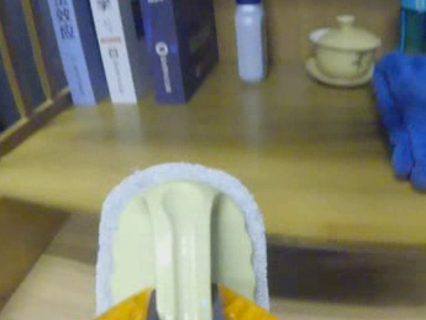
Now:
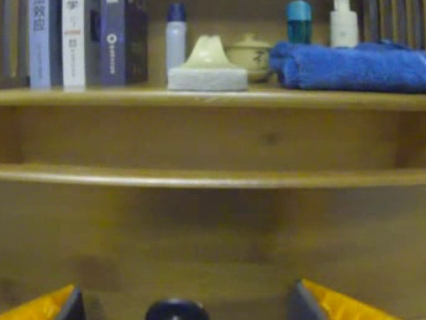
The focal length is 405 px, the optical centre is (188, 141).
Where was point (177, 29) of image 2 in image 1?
[250, 16]
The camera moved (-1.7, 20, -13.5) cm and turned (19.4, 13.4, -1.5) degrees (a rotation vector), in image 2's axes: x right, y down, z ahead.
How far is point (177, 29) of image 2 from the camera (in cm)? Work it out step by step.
In image 1: (250, 16)
Lens distortion: too large to triangulate
Depth ≈ 61.7 cm
